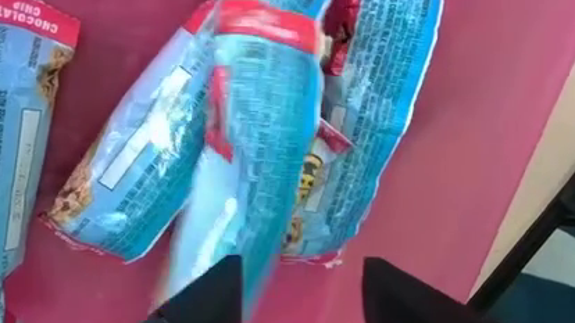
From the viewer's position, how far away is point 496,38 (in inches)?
6.27

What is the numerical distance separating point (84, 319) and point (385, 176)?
138 millimetres

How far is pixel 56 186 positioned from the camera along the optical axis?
5.96 inches

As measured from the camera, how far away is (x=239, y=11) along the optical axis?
0.126m

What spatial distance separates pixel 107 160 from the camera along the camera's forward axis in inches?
5.46

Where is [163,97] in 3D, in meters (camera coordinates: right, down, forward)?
(-0.038, -0.019, 0.137)

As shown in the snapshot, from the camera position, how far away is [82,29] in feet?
0.469

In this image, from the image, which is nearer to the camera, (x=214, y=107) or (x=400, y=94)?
(x=214, y=107)

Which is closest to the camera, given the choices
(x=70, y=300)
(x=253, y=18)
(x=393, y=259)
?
(x=253, y=18)

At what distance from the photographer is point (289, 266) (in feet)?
0.677

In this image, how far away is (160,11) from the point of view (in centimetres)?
15.1

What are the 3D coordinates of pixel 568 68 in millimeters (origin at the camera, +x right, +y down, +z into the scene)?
(81, -26, 135)

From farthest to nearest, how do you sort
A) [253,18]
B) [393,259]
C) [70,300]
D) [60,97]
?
[393,259] → [70,300] → [60,97] → [253,18]

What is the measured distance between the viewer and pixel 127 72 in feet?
0.501

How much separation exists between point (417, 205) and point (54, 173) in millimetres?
135

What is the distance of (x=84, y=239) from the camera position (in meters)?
0.145

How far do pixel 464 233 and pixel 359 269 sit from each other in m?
0.059

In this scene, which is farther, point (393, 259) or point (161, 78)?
point (393, 259)

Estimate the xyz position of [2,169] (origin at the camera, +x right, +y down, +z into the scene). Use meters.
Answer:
(-0.084, 0.002, 0.127)

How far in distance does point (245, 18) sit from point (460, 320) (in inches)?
3.64

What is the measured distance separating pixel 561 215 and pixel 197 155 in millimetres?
237
